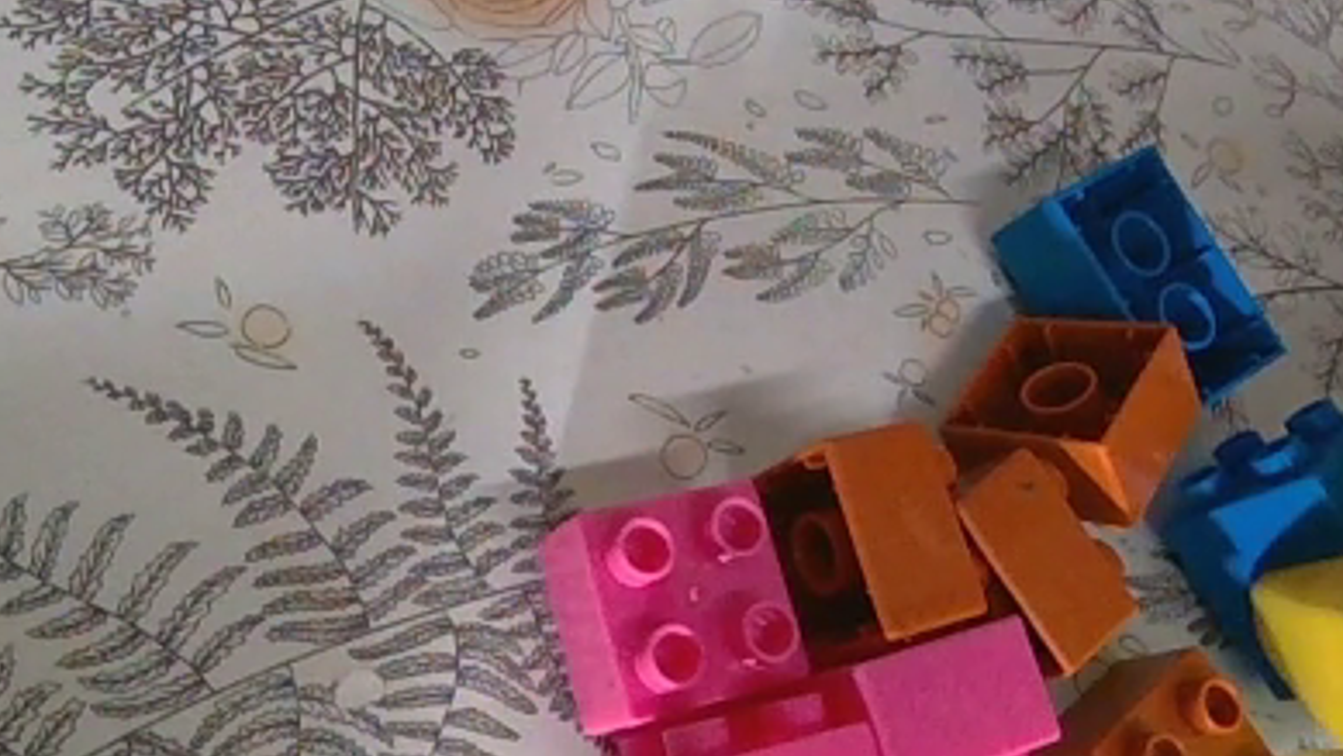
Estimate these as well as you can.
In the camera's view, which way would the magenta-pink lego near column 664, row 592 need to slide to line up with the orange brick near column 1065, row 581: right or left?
right
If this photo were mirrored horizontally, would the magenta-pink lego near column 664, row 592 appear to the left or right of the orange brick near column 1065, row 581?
right
